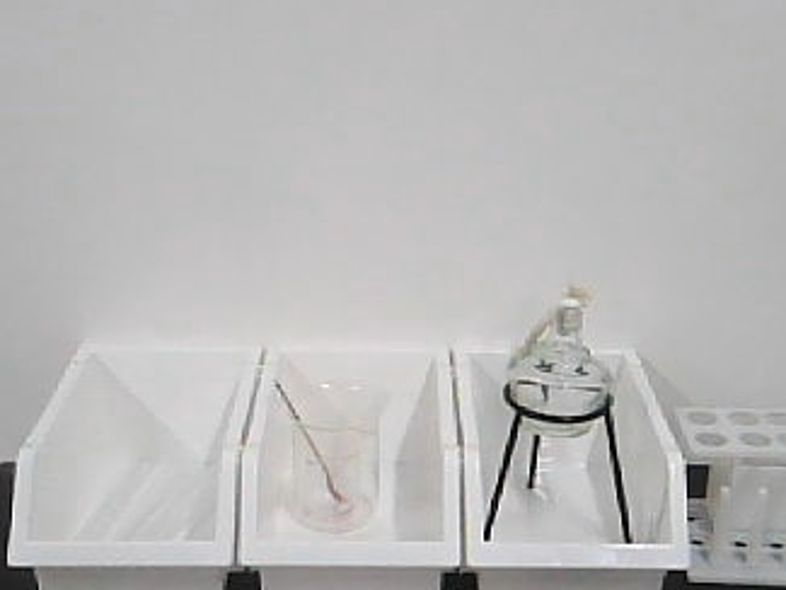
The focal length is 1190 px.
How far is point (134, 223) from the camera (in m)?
0.961
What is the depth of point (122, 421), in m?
1.022
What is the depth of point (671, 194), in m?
0.947
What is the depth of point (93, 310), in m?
0.989
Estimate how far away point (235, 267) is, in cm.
98.2
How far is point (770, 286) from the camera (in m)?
0.983
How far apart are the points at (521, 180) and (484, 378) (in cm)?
16.9
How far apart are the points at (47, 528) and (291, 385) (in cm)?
24.2
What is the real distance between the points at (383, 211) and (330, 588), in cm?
30.9
